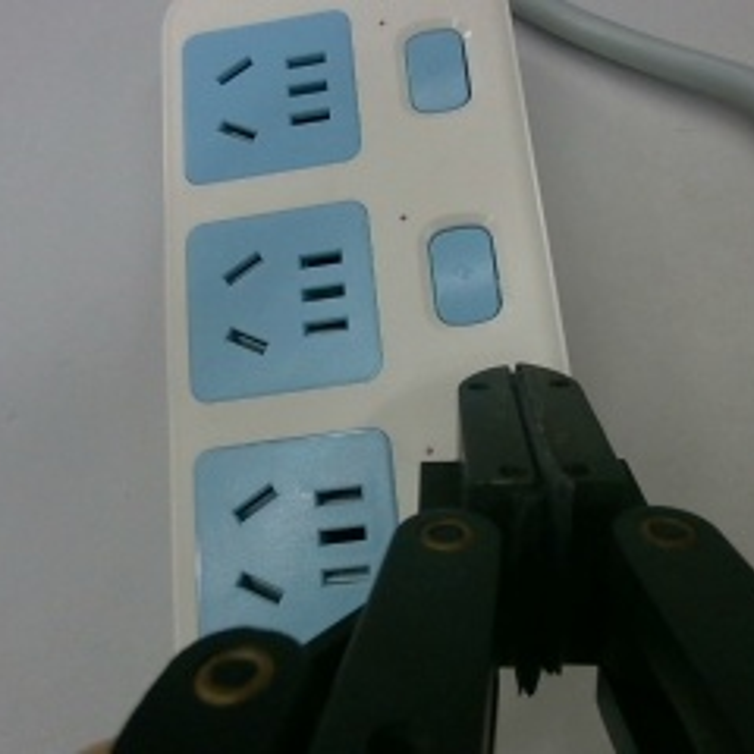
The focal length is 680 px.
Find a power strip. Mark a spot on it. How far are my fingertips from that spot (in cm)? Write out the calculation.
Where the fingertips would meet: at (517, 422), depth: about 11.4 cm
Power strip: at (268, 359), depth: about 12.2 cm
Ahead = object depth - fingertip depth = 12.2 - 11.4 = 0.8 cm
Right of the fingertips: about -4.4 cm
Down from the fingertips: about -1.1 cm
Distance = sqrt(ahead^2 + right^2 + down^2) = sqrt(0.8^2 + (-4.4)^2 + (-1.1)^2) = 4.6 cm
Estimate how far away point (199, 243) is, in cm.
12.9
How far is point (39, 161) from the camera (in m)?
0.172
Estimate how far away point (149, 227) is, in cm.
16.4
